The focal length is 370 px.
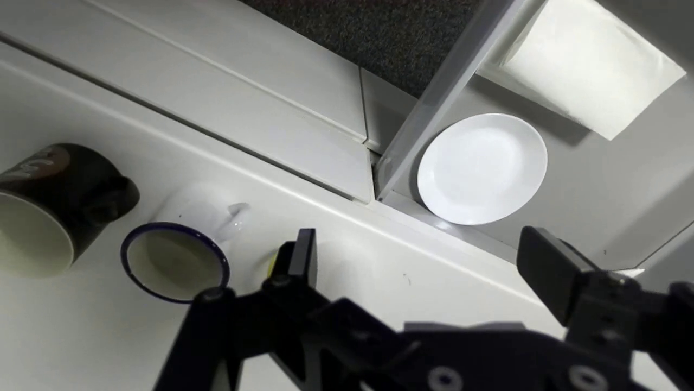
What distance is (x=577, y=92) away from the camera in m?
0.454

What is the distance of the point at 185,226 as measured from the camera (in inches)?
11.91

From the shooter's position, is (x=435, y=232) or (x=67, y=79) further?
(x=435, y=232)

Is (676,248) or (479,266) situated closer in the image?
(479,266)

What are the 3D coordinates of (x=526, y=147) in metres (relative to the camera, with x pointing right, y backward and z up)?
(0.271, -0.543, 0.069)

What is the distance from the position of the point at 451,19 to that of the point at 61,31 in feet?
3.273

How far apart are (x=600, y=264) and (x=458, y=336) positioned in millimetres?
747

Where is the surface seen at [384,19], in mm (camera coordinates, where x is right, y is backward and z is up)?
(127, -1103, 521)

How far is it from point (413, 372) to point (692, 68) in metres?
0.643

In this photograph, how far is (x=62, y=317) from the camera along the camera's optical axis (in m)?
0.472

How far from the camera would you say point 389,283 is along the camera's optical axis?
1.431 ft

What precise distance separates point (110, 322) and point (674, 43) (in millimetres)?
805

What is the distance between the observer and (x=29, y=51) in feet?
1.182

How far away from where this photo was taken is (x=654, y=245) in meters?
0.648

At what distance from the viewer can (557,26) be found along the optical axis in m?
0.414

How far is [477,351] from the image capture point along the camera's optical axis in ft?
0.260

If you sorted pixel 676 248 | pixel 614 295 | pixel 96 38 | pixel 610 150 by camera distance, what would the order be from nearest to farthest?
pixel 614 295
pixel 96 38
pixel 610 150
pixel 676 248

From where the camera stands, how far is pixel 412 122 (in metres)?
0.522

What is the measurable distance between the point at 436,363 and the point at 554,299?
0.268 feet

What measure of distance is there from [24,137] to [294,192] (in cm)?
25.2

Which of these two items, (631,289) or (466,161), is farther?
(466,161)

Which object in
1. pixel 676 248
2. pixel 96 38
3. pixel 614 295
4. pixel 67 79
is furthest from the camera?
pixel 676 248

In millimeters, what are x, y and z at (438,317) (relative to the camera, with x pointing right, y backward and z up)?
(121, -464, -154)
